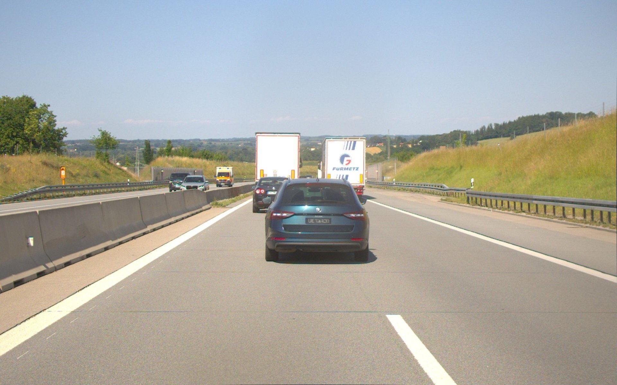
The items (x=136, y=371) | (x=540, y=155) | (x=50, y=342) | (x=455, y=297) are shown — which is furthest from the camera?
(x=540, y=155)

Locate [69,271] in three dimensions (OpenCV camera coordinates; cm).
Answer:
(-381, 133, 1775)

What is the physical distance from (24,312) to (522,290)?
6520 mm

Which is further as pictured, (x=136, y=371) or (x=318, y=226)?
(x=318, y=226)

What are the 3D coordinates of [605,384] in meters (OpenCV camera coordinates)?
(2.19, 1.42, 8.04)

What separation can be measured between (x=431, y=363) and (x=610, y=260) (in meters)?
12.1

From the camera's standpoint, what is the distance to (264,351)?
964cm

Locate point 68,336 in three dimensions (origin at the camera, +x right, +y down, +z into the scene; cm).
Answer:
(-224, 139, 1038)

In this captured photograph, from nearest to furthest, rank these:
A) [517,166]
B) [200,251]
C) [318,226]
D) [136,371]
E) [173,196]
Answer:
[136,371], [318,226], [200,251], [173,196], [517,166]

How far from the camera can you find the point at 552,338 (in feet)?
33.9

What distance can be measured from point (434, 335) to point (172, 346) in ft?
8.39

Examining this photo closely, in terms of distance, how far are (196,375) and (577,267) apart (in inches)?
452

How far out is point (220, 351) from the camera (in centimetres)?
946

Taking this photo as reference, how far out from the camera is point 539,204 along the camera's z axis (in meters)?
42.3

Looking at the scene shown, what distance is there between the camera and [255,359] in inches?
361

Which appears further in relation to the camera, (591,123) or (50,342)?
(591,123)

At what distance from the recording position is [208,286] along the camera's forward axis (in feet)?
49.4

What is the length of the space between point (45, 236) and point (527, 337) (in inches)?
369

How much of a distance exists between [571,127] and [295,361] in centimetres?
6428

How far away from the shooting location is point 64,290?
575 inches

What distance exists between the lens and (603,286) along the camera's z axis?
15263mm

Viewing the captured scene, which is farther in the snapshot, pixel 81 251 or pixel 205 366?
pixel 81 251

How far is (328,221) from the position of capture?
56.2 ft
